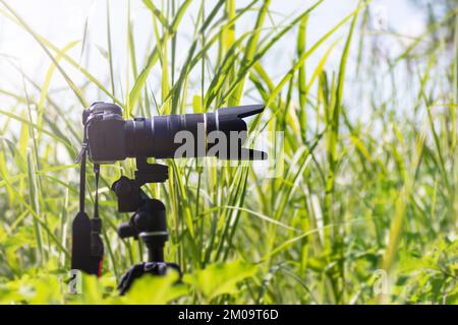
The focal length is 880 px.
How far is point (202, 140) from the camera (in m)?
1.689
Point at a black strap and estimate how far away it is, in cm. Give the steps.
Location: (86, 226)
Endpoints: (86, 125), (88, 273)
Apparent span = √((88 − 86)² + (273 − 125)²) = 148 px
True span ≈ 27.6 cm
Depth = focal length × true span / apparent span = 880 × 27.6 / 148 = 164.1 cm
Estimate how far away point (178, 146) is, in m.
1.703
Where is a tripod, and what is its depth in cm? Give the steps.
Location: (144, 220)
Endpoints: (140, 158), (147, 273)
Apparent span = √((147 − 140)² + (273 − 158)²) = 115 px
True span ≈ 22.7 cm
Depth = focal length × true span / apparent span = 880 × 22.7 / 115 = 173.7 cm
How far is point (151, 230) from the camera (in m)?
1.735
